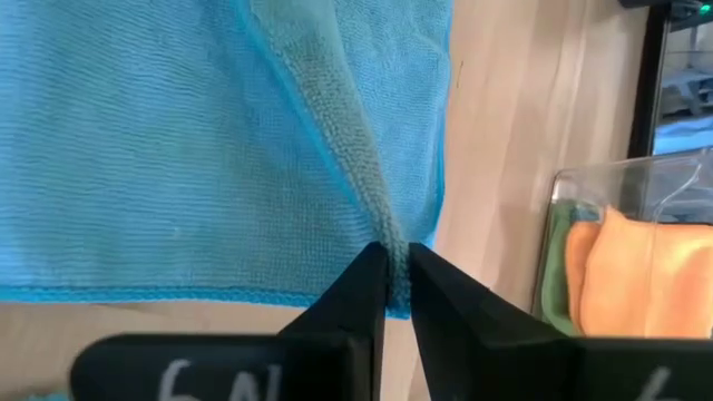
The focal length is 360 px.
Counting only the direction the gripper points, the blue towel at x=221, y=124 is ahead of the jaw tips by 67 mm.
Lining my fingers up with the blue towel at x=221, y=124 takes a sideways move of 71 mm left.
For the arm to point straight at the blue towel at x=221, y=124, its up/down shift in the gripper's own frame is 31 mm up.
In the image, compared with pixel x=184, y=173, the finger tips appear lower.
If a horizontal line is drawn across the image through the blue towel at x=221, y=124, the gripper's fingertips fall below it.
